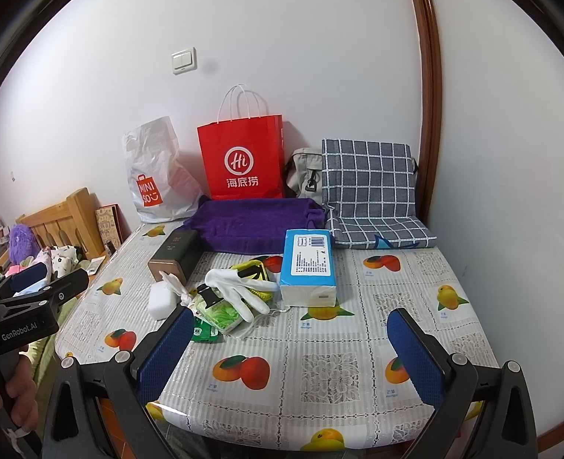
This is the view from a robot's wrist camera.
ok so the blue tissue pack at (309, 265) and the grey bag at (304, 172), which one is further away from the camera in this shot
The grey bag.

ok so the folded purple towel at (254, 222) and point (115, 211), which one is further away from the camera in this shot
Point (115, 211).

ok so the dark tin box at (175, 256) and the white glove at (238, 286), which one is further away from the camera in this shot
The dark tin box.

ok so the checked cushion at (371, 191) and the white sponge block at (162, 301), which one is further away from the camera in this shot
The checked cushion.

ok so point (308, 148) and point (447, 264), which one is further away from the camera in this shot
Point (308, 148).

ok so point (315, 413) and point (311, 257), which one is further away from the camera in this shot
Point (311, 257).

From this vantage point, how far off is point (147, 96) in centimetres? Roughly is fine.
Roughly 62 centimetres.

